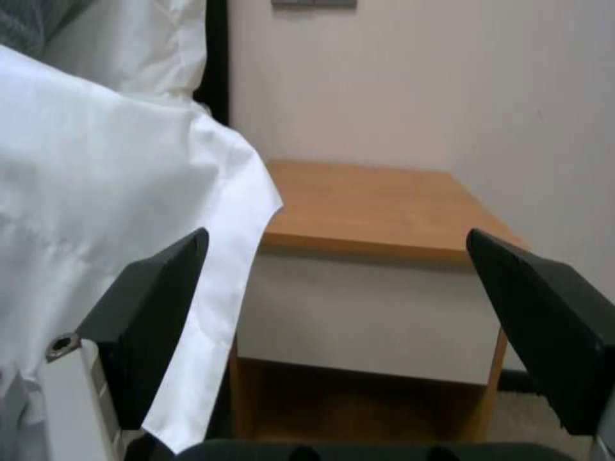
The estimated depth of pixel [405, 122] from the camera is 0.669 m.
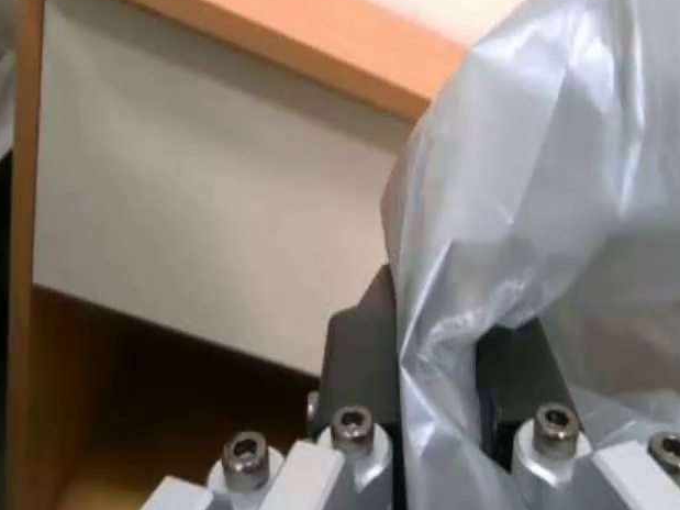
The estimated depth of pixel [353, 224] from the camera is 0.330 m.
